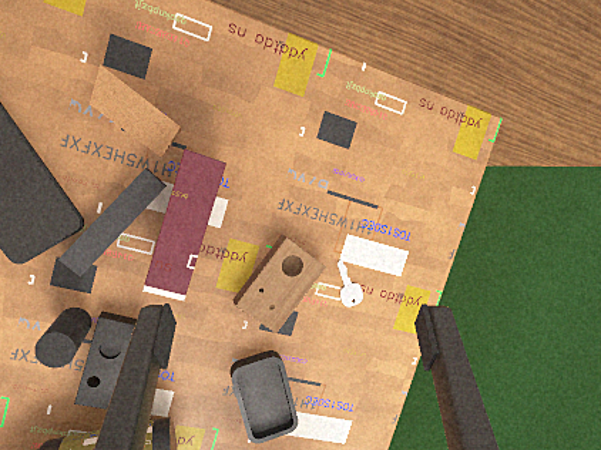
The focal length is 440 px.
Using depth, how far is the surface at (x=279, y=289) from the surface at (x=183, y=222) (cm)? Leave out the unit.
12.3
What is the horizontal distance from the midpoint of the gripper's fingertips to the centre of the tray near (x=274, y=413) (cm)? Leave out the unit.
19.3
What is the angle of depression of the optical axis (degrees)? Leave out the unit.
73
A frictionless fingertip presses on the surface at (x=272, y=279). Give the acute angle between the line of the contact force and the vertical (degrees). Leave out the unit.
0
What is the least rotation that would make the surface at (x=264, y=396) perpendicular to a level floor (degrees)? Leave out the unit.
90
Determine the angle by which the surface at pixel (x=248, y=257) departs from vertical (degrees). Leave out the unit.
90
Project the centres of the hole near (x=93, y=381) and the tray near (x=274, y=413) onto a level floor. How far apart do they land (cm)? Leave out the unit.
16.0
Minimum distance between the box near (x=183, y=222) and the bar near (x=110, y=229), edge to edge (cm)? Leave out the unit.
0.6
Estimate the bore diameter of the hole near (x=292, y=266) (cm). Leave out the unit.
2.1
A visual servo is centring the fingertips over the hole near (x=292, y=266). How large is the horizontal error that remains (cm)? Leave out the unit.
8.4
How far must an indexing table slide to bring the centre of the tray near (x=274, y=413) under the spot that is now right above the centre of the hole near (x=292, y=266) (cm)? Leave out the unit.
13.8
